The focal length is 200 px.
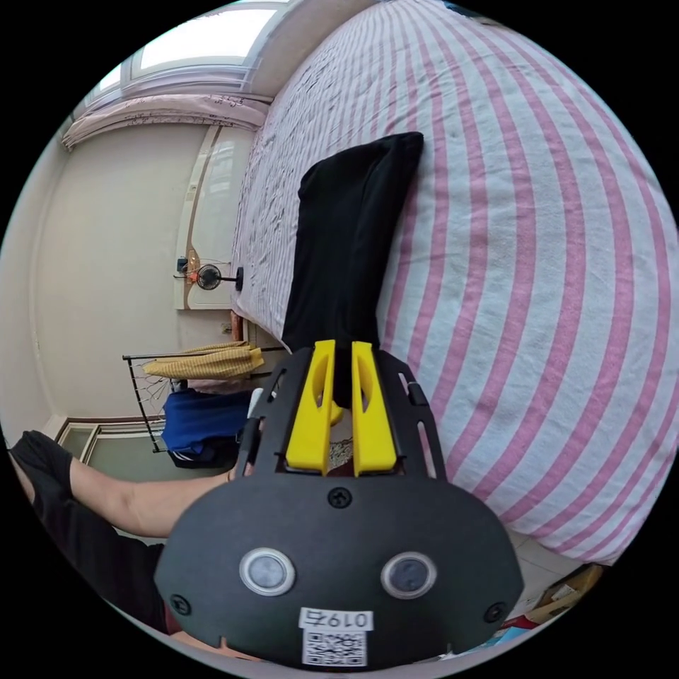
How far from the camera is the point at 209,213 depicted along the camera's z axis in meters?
1.766

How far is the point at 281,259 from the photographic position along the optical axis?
69.5cm

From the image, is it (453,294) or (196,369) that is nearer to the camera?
(453,294)

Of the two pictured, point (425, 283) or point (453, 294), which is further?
point (425, 283)

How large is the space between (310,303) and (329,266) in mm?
101

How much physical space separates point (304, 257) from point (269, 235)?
0.622 meters

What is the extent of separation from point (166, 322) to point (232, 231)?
1400mm

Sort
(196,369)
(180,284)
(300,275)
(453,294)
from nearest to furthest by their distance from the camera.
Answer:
1. (453,294)
2. (300,275)
3. (196,369)
4. (180,284)

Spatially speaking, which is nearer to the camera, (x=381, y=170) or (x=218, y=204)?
(x=381, y=170)

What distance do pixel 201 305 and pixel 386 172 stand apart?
2.554 meters

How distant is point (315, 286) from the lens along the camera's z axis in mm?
406

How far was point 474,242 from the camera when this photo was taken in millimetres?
158

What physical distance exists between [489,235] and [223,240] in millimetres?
2665

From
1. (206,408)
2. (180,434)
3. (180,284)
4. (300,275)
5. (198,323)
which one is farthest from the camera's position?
(198,323)

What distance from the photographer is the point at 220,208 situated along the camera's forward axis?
71.62 inches

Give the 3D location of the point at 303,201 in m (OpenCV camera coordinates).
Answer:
(-0.090, -0.368, 0.424)

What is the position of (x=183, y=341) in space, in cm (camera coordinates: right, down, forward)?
(-202.6, -4.8, 211.2)

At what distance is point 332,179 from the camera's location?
0.310m

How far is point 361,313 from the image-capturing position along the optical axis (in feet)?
0.833

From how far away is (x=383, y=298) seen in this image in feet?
0.888

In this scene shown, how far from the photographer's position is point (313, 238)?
399mm

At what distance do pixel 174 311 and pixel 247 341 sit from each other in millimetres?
1122

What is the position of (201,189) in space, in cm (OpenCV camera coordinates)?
(-166.5, -189.5, 159.2)
